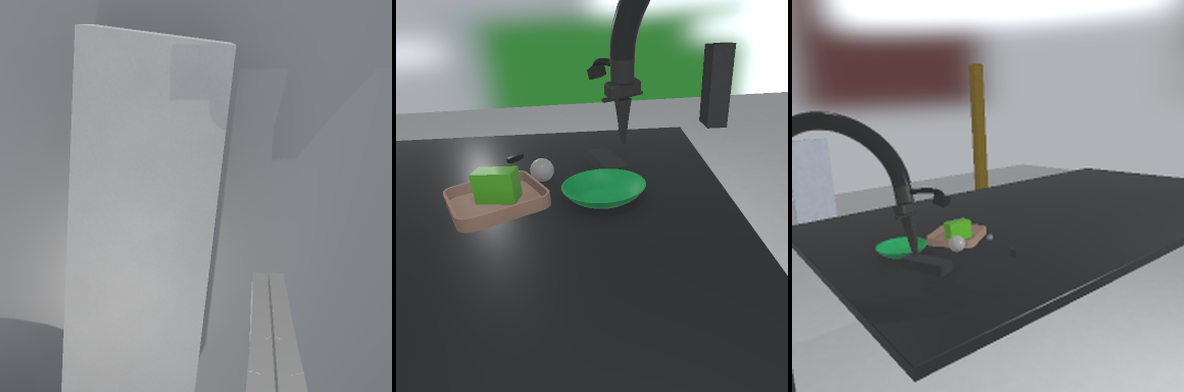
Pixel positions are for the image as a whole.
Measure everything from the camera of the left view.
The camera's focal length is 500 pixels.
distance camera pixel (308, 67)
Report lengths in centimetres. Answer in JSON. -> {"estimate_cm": 18.3}
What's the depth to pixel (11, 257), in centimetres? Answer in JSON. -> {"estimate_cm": 20.9}
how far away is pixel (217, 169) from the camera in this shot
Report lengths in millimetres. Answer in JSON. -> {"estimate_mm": 166}
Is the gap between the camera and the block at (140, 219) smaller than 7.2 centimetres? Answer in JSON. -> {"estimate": false}
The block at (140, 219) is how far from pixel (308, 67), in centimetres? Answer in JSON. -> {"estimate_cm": 8.3}
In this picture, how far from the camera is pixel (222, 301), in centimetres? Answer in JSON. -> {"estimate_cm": 21.5}
